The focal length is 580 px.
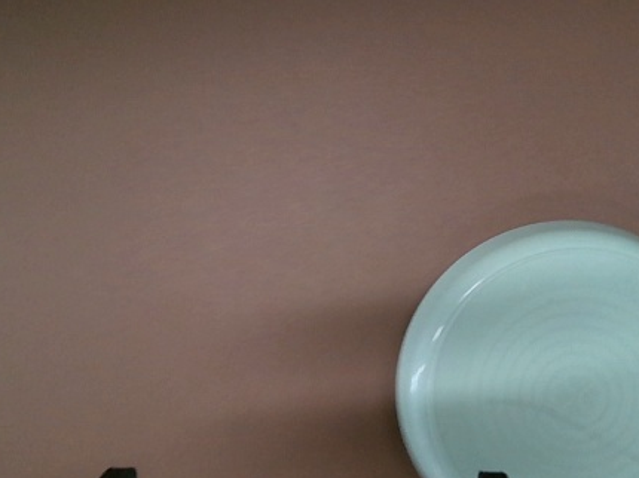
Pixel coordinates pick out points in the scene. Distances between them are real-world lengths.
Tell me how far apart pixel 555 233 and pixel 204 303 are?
19.6 centimetres

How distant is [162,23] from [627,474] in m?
0.355

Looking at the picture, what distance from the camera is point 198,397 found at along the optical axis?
12.86 inches

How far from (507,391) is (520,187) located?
4.34 inches

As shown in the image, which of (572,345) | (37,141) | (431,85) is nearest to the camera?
(572,345)

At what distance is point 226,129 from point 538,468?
0.824 feet

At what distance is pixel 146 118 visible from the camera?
0.333m

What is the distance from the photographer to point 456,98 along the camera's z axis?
0.316 m

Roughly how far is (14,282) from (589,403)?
32.9cm

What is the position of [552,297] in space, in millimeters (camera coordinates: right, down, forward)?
(122, 31, 295)

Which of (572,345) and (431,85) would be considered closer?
(572,345)

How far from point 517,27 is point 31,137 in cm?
28.0

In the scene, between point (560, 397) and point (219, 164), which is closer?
point (560, 397)

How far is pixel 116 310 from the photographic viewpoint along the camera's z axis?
0.332 metres

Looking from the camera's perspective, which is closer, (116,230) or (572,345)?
(572,345)

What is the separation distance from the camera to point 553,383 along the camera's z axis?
29.6cm

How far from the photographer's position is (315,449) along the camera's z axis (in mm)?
320

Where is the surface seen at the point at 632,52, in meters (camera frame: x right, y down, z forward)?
(0.169, -0.101, 0.307)

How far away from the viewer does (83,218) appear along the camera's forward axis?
335 millimetres

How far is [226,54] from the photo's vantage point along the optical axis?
0.329m

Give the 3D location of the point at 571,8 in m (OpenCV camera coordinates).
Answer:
(0.137, -0.126, 0.311)

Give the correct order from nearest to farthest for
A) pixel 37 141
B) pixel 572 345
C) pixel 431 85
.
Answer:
1. pixel 572 345
2. pixel 431 85
3. pixel 37 141

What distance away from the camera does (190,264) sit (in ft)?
1.079
